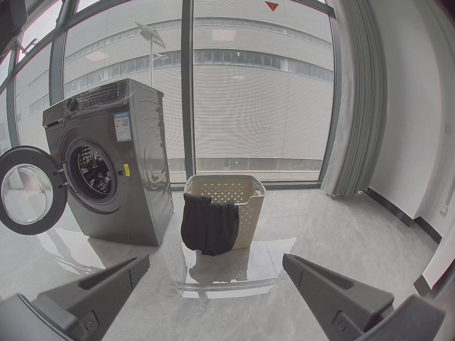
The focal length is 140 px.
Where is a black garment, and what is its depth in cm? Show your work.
Position in the image: (209, 228)
Endpoints: (182, 221), (237, 230)
Size in pixels = sqrt((237 - 182)^2 + (230 - 221)^2) = 56 px
Actual size ≈ 24.7 cm
Distance from the camera = focal length * actual size / size in pixels = 140 * 24.7 / 56 = 61.8 cm
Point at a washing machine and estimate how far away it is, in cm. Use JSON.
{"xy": [94, 175], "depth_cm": 69.2}
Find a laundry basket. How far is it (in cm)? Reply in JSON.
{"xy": [247, 192], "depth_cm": 84.0}
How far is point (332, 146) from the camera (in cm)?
121.9
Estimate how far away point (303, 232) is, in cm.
83.6
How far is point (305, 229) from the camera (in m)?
0.861
